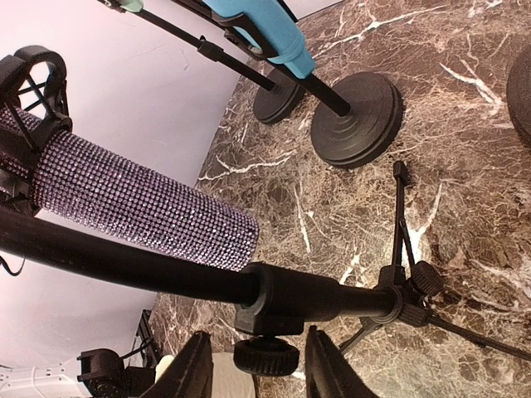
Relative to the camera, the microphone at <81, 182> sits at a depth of 102 mm.
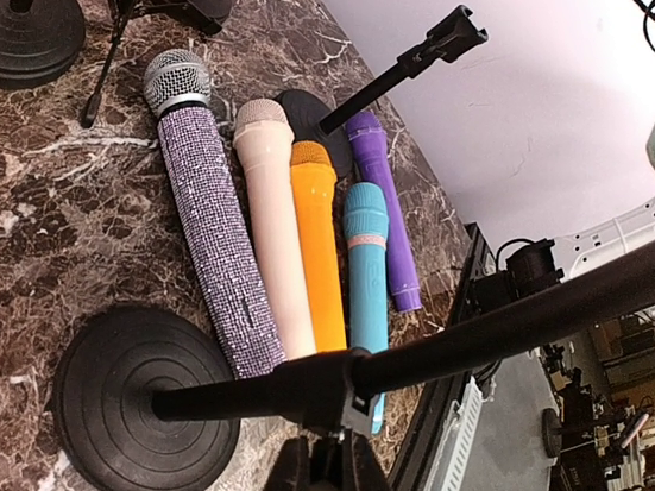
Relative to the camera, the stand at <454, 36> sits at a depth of 312 mm.
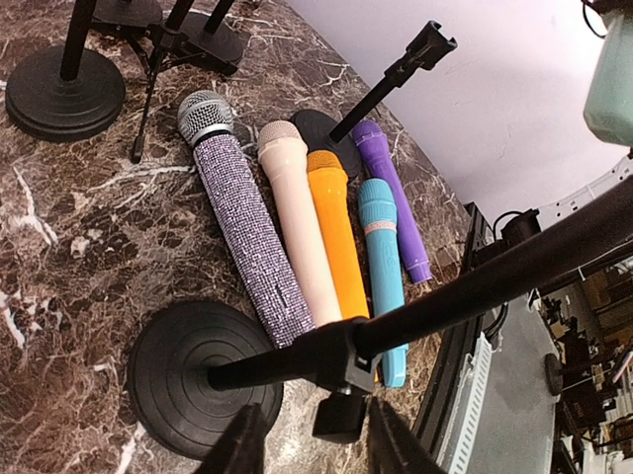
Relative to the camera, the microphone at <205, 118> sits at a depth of 260 mm.
